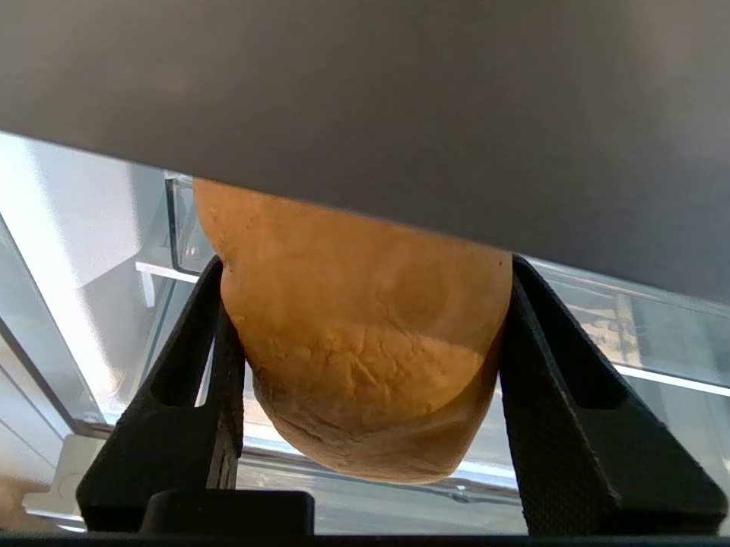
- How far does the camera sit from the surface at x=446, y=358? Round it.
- about 3 inches
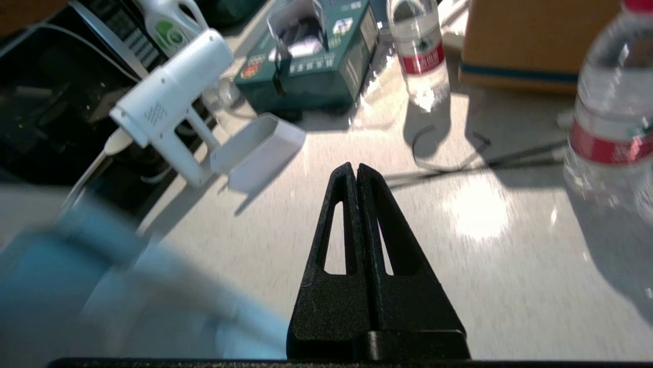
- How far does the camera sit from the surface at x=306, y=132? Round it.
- about 23 inches
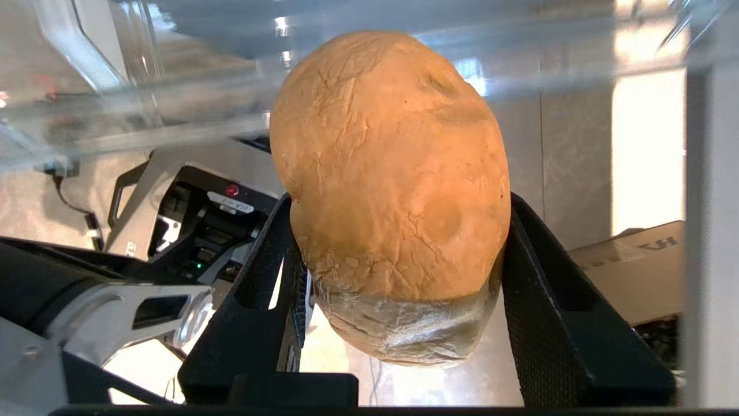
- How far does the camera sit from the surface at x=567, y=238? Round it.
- about 45 inches
